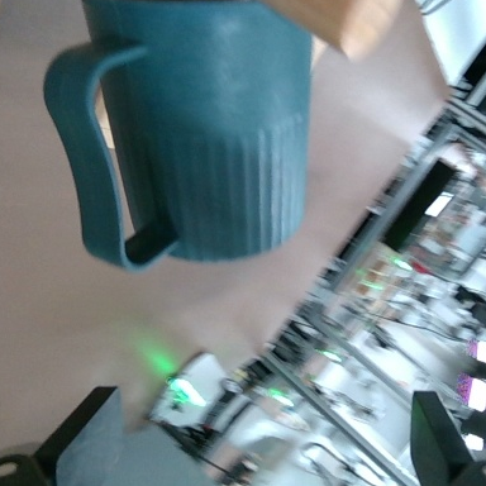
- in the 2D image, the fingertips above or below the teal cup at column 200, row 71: Below.
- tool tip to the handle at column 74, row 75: 123 mm.
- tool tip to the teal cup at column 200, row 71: 115 mm.
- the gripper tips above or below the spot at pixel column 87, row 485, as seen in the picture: Above.
